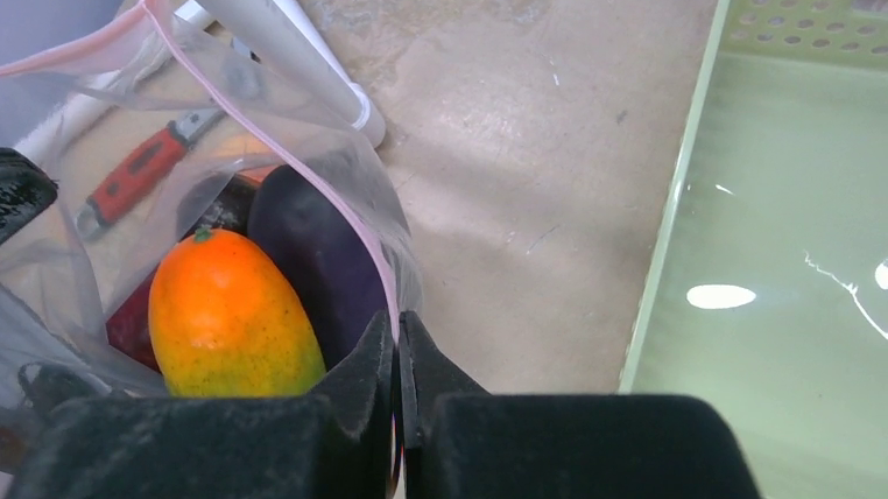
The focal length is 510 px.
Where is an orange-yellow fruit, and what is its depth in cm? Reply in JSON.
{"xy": [234, 343], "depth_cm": 16.5}
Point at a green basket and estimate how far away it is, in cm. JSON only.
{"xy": [762, 328], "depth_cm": 29.9}
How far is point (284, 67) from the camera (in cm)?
26.9
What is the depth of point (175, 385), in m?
0.169
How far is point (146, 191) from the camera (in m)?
0.438
